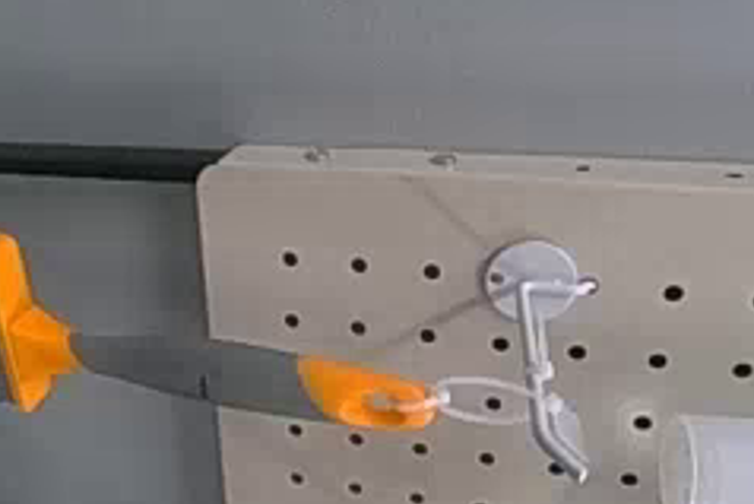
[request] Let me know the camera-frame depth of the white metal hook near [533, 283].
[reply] 254 millimetres
